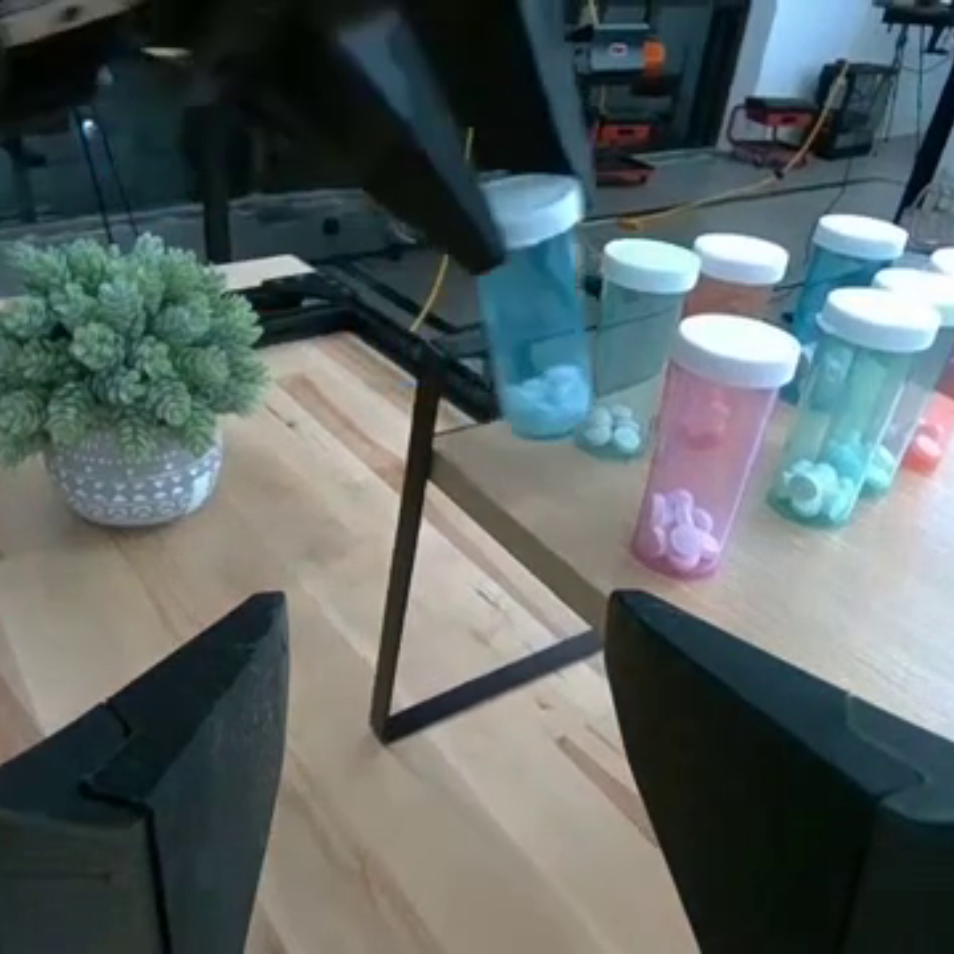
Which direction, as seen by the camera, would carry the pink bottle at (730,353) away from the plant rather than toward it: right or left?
right

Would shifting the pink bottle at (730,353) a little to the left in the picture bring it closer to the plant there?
yes

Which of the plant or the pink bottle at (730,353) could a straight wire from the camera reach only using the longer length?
the plant

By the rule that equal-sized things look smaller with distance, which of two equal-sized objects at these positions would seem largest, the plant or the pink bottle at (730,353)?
the pink bottle

